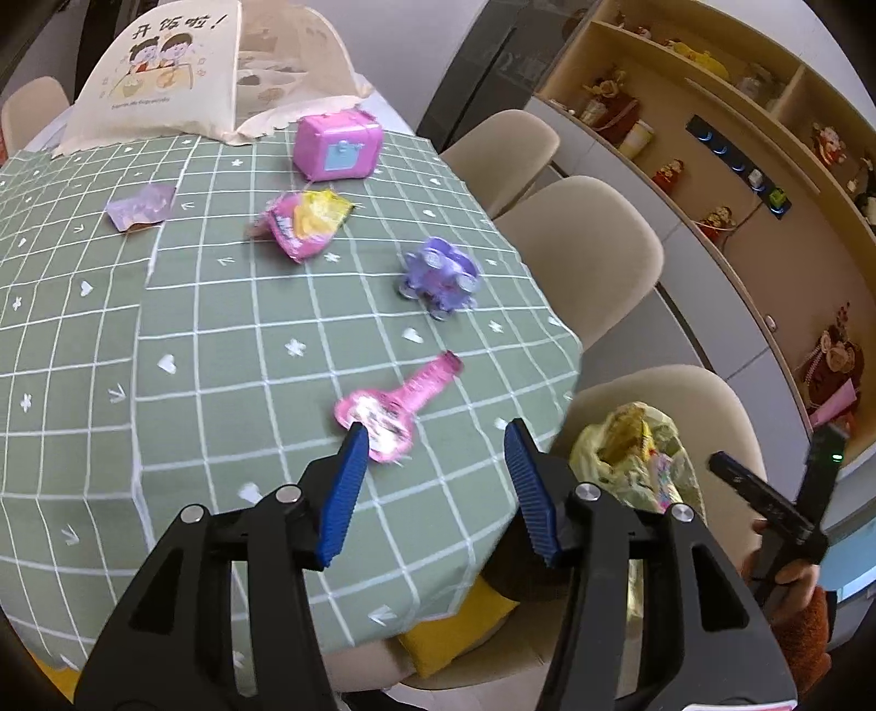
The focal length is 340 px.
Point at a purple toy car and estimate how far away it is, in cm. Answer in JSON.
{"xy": [441, 276], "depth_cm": 28.6}
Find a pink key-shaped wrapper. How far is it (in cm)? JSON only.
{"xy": [392, 404], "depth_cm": 22.0}
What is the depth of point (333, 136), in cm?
30.5
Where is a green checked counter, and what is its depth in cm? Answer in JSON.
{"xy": [218, 339], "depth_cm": 20.4}
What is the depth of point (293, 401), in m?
0.208
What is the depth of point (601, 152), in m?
0.868
